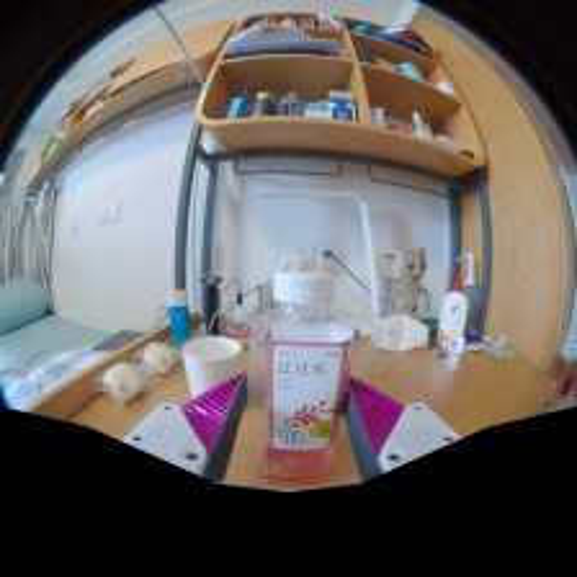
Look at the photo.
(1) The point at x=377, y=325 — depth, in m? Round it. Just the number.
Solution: 0.52
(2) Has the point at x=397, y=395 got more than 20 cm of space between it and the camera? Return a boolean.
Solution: true
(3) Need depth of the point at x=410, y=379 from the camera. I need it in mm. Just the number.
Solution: 337
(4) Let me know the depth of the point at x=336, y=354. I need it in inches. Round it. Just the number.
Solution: 5
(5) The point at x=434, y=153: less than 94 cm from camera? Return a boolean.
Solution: true
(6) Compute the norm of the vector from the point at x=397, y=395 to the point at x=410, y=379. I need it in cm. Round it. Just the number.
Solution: 6
